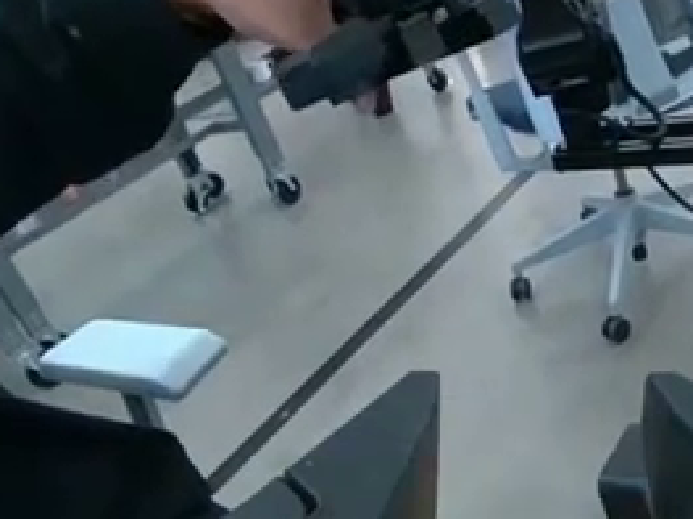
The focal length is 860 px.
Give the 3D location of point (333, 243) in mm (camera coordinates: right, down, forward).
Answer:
(-35, -59, 3223)

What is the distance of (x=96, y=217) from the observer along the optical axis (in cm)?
466.0

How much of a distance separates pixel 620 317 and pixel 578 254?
485 mm

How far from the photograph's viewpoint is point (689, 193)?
2299mm

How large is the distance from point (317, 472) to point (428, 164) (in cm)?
359.2

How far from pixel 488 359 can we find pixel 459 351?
10.9 cm

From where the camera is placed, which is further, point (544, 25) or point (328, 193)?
point (328, 193)

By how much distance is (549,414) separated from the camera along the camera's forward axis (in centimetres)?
188.7

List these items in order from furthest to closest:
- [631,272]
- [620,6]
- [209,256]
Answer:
[209,256]
[631,272]
[620,6]

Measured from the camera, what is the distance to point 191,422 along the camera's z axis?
2.456m

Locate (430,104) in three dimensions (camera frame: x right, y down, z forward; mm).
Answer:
(449, -801, 4395)

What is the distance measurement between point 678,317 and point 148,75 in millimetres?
1829

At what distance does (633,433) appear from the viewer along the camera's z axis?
415mm

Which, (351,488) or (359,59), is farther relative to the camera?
(359,59)

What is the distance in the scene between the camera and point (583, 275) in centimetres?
236.4

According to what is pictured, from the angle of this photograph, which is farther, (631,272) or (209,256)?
(209,256)

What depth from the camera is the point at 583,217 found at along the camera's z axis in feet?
8.306

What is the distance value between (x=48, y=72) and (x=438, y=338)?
1.985 m

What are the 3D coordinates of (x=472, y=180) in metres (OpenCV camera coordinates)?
(0.502, -0.307, 3.298)

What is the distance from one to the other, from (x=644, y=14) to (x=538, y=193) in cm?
113.2

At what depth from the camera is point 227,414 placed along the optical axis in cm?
242.2

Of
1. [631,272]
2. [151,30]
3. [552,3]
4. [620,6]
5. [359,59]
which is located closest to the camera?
[359,59]

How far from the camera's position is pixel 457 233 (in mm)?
2926
